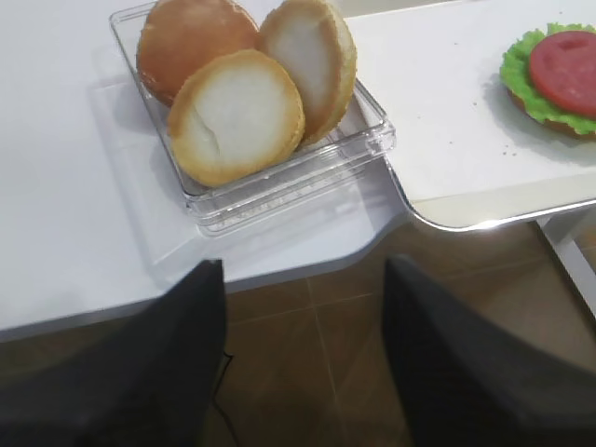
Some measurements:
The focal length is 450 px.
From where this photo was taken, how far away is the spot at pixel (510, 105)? About 36.3cm from the camera.
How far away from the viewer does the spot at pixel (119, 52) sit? That's 39.5cm.
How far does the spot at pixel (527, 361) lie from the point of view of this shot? 6.9cm.
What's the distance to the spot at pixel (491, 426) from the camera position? The camera is 5.9cm from the spot at pixel (491, 426).
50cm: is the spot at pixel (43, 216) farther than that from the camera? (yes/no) No
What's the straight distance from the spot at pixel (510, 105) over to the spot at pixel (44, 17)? Looks like 41.4cm.
